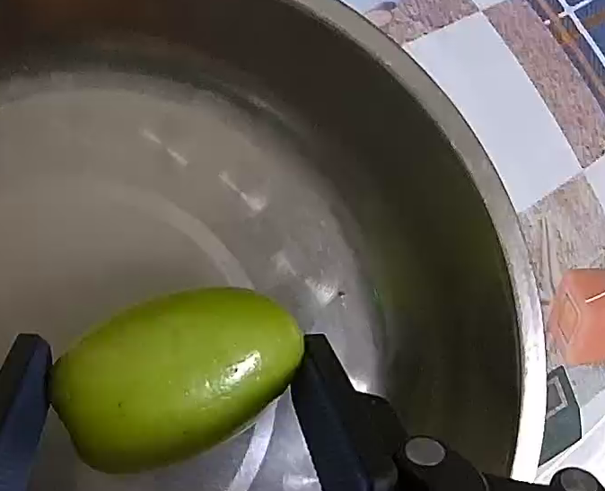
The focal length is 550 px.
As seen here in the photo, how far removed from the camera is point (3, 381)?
89mm

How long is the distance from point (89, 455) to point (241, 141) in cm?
9.1

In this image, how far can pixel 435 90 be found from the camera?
126mm

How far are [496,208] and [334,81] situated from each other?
0.168 feet

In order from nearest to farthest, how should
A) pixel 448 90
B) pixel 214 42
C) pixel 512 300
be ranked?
pixel 512 300
pixel 214 42
pixel 448 90

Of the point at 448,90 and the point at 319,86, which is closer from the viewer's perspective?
the point at 319,86

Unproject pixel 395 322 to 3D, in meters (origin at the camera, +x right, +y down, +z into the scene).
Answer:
(0.025, 0.020, 0.146)

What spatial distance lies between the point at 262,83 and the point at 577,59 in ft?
0.382

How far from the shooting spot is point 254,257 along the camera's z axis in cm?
14.8

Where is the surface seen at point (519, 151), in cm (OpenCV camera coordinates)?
(6.9, -2.8, 16.2)

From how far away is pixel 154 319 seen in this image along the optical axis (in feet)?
0.346

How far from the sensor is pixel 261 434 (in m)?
0.141

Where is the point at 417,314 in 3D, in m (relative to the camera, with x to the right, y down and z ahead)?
(0.031, 0.018, 0.143)

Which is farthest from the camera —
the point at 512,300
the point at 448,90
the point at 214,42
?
the point at 448,90

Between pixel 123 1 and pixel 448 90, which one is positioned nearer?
pixel 123 1

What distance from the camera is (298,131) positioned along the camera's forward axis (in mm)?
148

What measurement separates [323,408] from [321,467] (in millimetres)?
12

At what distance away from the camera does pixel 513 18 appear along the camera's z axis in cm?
17.1

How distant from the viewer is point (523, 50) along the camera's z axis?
6.66 inches

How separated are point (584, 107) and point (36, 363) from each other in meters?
0.180

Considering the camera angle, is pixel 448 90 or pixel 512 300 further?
pixel 448 90

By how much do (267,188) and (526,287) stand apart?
73 millimetres

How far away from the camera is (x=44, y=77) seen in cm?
14.5
